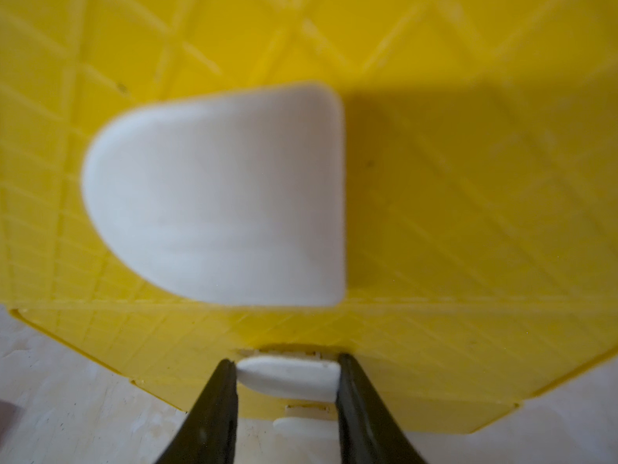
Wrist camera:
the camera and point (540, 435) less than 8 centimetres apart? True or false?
False
